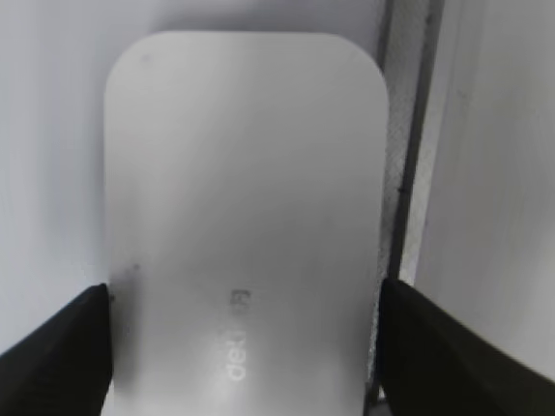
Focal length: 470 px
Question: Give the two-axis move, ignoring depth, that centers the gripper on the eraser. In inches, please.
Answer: right by 0.0 in / up by 1.1 in

